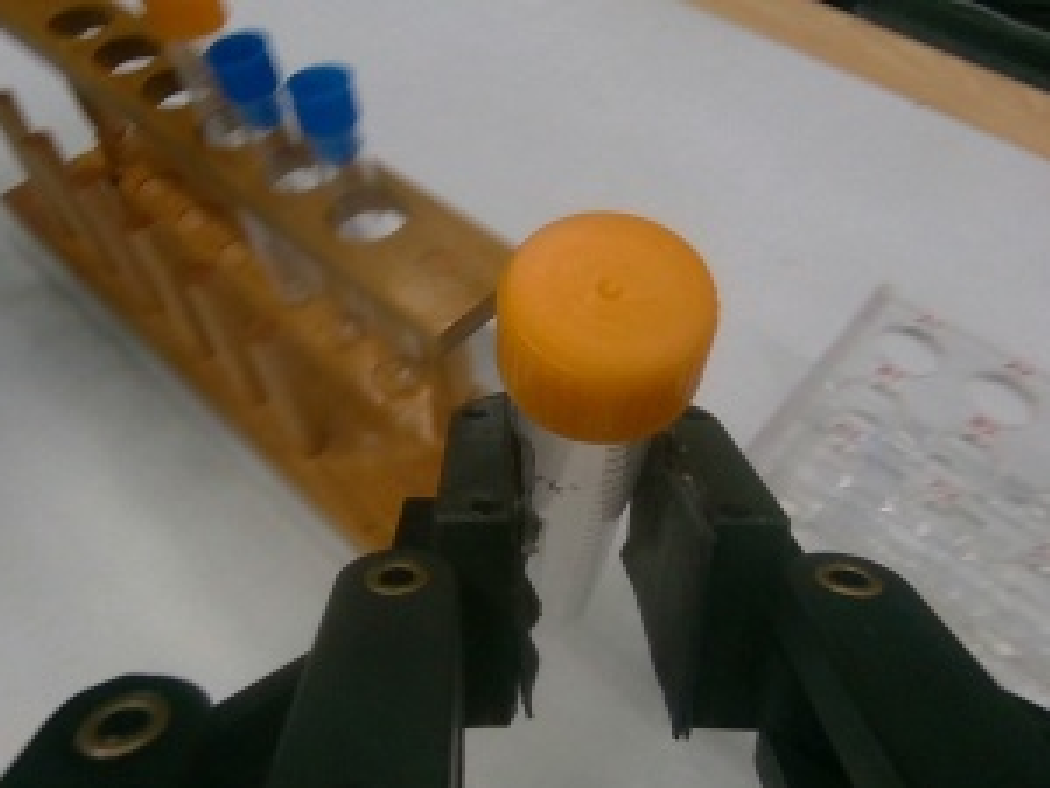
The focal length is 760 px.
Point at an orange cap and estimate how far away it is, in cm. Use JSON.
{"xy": [610, 306], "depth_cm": 6.8}
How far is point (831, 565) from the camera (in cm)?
7.3
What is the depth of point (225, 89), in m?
0.187
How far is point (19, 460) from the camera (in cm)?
25.9
